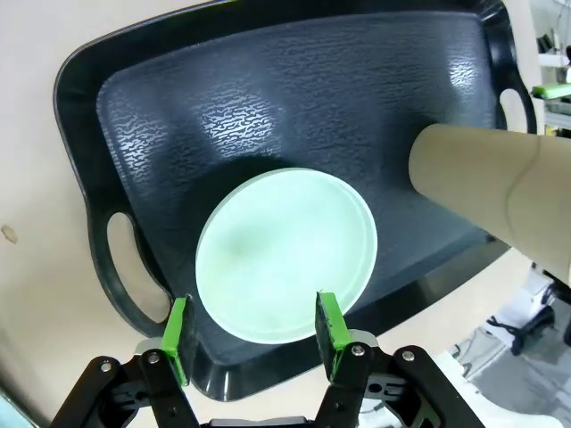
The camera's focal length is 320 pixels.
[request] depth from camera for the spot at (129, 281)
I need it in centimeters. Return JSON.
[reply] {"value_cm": 22}
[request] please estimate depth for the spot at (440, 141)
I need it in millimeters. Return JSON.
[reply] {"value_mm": 228}
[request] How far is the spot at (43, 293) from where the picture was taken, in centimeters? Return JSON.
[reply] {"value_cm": 20}
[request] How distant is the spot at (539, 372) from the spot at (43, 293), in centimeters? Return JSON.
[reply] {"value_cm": 388}
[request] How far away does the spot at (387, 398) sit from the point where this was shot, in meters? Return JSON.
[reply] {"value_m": 0.10}
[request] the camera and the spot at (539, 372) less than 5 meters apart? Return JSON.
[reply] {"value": true}
